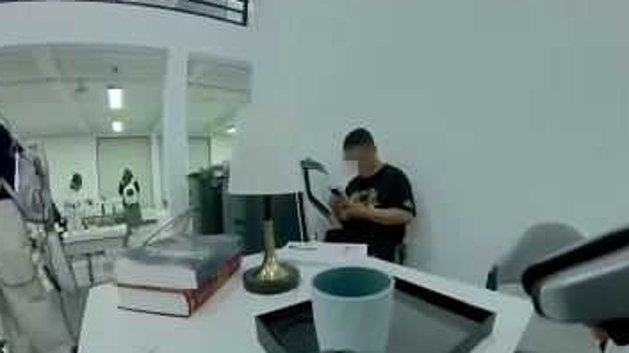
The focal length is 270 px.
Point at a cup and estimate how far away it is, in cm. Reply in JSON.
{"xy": [351, 307], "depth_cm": 21.4}
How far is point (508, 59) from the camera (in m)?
1.061
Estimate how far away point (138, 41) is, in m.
2.016
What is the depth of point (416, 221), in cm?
154.2
